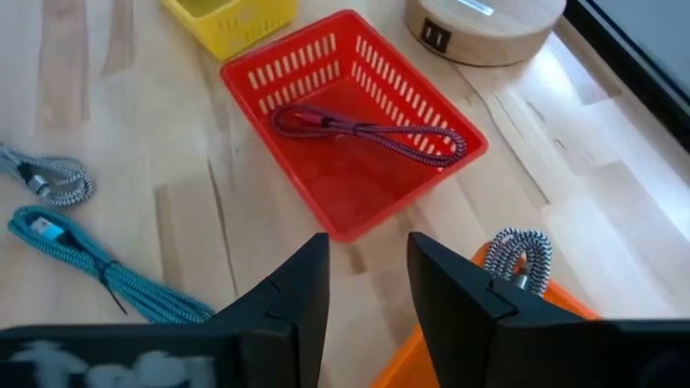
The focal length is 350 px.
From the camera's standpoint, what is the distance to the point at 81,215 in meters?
0.25

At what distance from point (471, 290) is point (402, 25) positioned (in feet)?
1.06

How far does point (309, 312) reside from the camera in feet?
0.23

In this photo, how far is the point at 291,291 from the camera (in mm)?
69

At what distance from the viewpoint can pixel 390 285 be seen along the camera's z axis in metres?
0.23

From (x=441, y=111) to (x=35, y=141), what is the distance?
12.51 inches

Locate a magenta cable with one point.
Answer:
(367,133)

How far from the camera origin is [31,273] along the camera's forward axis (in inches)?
9.23

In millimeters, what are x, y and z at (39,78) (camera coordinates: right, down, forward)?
(-272, -102, 310)

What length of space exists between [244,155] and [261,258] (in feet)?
0.28

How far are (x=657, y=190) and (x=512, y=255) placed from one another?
0.581 ft

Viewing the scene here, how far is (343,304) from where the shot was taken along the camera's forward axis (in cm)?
22.5

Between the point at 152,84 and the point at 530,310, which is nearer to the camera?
the point at 530,310

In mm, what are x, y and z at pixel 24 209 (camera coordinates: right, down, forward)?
(-220, 12, 240)

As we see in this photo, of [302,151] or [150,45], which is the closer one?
[302,151]

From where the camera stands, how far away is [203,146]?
27.8 centimetres

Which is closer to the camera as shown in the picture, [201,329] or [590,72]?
[201,329]

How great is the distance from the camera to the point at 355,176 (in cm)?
26.3
